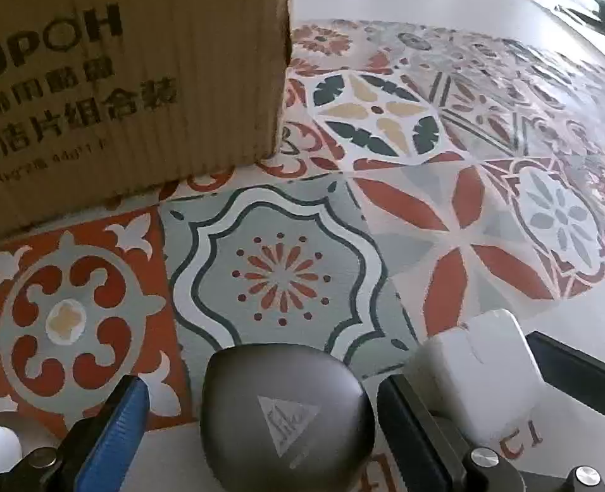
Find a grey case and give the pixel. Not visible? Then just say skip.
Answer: 286,436
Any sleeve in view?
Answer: Nope
